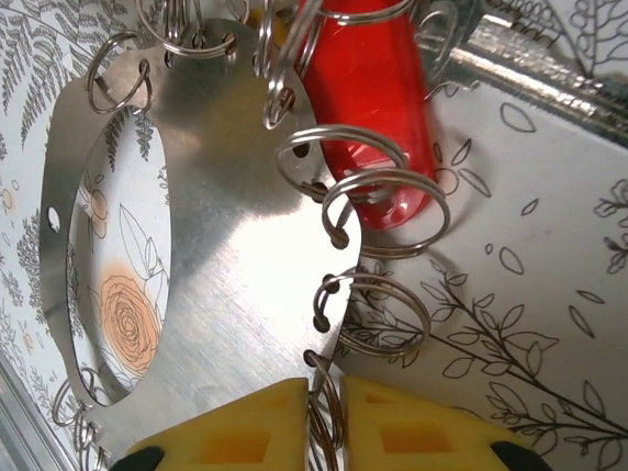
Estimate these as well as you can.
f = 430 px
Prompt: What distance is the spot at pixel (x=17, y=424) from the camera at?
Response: 10.1 inches.

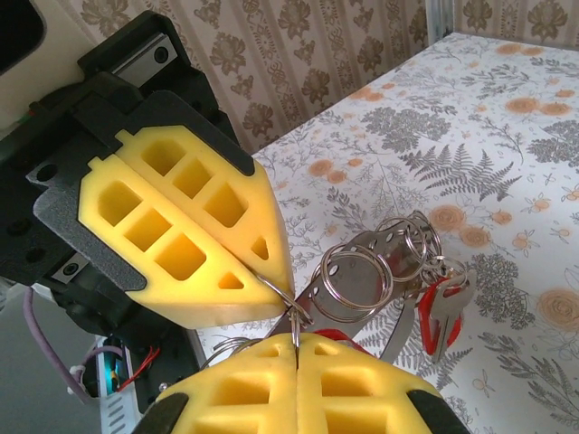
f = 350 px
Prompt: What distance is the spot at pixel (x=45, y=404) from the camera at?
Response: 16.7 inches.

